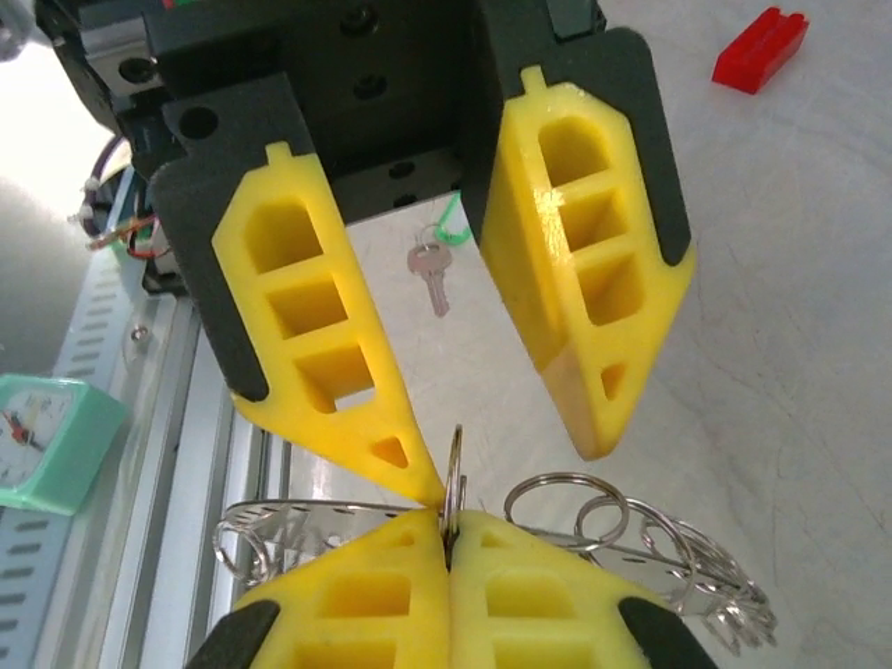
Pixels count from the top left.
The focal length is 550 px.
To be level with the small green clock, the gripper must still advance 14.6 cm.
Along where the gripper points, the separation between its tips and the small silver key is 24.7 cm.
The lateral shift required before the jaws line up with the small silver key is 0.9 cm left.
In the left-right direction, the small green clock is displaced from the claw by 18.5 cm left.
